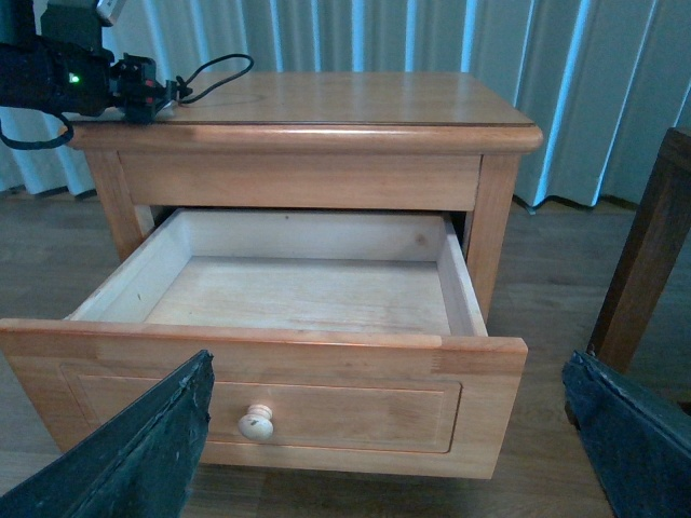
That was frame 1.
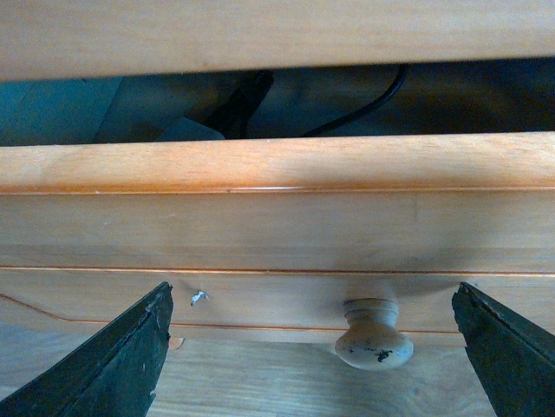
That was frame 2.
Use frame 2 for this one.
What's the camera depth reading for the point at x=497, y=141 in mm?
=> 65
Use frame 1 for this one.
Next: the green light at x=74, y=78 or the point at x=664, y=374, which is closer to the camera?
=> green light at x=74, y=78
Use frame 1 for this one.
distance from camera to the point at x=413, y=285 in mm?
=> 524
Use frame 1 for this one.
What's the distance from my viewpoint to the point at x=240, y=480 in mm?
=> 629
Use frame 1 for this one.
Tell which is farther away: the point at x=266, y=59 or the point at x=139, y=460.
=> point at x=266, y=59
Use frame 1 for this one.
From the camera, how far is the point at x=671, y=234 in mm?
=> 514
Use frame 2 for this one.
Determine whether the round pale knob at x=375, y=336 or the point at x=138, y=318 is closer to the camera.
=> point at x=138, y=318
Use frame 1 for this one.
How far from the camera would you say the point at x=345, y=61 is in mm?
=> 1215
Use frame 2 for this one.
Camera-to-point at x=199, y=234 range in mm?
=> 81
